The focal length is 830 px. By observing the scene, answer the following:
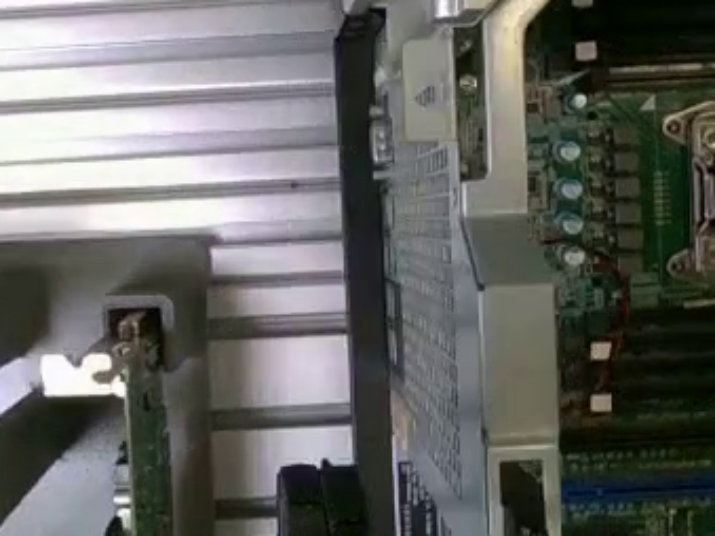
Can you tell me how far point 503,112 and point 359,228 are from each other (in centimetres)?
14.2

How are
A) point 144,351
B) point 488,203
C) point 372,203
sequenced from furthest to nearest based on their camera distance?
point 372,203
point 144,351
point 488,203

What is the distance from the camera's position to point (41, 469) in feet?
1.01

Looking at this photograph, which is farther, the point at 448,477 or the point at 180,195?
the point at 180,195

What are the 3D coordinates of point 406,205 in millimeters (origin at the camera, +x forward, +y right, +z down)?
(281, 16, -21)

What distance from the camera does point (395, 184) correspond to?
0.984 feet

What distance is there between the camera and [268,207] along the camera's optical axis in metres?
0.35

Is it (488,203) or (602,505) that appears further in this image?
(602,505)

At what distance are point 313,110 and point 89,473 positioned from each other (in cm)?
18.1

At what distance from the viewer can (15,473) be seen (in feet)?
0.88

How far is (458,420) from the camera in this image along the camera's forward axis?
8.49 inches

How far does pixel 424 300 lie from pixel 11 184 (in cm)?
19.4

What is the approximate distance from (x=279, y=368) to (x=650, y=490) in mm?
159

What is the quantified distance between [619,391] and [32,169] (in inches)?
10.22

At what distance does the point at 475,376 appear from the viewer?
0.639 ft

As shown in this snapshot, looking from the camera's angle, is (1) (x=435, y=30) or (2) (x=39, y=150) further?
(2) (x=39, y=150)

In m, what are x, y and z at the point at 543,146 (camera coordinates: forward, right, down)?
(0.343, 0.073, -0.049)

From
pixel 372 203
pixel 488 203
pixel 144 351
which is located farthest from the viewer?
pixel 372 203

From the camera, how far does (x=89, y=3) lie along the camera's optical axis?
1.117ft

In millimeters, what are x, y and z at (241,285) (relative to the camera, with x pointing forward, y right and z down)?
(353, -50, 8)

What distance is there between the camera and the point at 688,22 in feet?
1.13

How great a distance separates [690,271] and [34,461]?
0.879 feet

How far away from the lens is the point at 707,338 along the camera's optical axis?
0.35 meters
